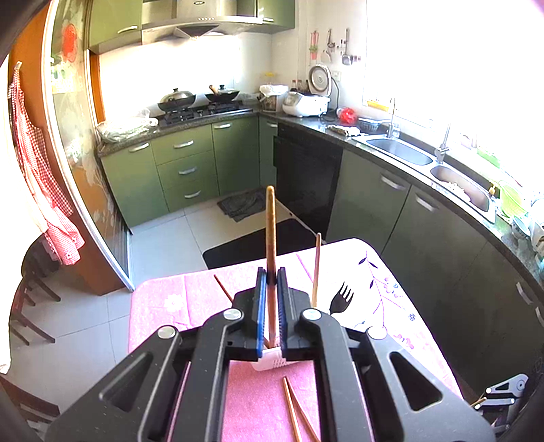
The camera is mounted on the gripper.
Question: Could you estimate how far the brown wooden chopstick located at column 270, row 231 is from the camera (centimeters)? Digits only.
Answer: 12

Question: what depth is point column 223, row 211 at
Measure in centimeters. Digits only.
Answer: 179

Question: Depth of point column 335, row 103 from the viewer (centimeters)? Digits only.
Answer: 141

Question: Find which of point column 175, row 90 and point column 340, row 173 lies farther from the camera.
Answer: point column 175, row 90

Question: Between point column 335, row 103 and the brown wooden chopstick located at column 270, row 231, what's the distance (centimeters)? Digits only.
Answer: 169

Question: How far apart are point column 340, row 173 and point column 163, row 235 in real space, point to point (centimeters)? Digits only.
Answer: 139

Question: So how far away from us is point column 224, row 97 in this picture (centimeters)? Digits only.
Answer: 148

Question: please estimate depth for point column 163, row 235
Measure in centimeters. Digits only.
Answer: 155

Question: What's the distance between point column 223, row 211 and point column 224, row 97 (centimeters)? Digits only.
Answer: 98

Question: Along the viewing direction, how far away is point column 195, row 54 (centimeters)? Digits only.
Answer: 136

